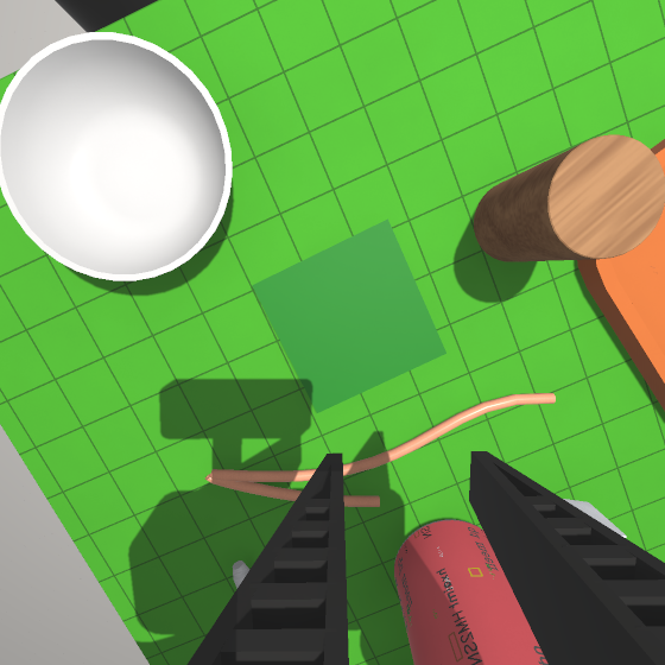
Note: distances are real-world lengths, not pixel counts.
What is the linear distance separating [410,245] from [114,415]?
0.633 feet

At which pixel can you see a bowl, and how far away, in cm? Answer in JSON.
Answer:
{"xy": [113, 156], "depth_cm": 19.8}

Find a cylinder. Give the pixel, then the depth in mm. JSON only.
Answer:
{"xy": [575, 204], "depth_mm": 140}

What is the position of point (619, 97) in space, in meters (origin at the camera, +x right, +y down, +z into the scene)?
(0.148, -0.121, 0.202)

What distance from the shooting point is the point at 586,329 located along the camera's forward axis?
0.726ft

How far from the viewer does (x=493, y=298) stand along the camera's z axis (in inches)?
8.56

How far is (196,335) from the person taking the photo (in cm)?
21.7

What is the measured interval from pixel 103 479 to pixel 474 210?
0.261m

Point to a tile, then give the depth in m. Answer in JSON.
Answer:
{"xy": [350, 317], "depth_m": 0.215}

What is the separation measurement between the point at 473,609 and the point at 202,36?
30.0 cm

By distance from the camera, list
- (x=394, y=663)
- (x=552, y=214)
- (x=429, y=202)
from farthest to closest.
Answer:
(x=394, y=663) > (x=429, y=202) > (x=552, y=214)

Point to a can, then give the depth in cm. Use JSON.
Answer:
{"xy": [460, 600], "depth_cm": 18.0}

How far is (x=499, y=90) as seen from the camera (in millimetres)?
200

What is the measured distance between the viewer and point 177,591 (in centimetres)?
24.3

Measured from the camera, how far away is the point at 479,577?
19.0cm

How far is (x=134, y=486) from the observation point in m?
0.231

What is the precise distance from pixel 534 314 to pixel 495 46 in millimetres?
139

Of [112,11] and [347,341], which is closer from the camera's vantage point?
[347,341]

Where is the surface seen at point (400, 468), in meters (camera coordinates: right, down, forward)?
(0.041, 0.081, 0.233)

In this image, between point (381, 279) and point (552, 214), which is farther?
point (381, 279)

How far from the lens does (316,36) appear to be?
19.4cm
